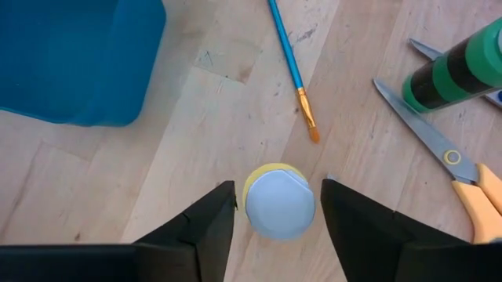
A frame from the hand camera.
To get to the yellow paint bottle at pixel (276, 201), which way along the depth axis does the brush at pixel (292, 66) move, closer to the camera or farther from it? closer
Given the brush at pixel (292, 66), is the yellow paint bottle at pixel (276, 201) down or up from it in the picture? down
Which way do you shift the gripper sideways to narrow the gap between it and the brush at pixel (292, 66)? right
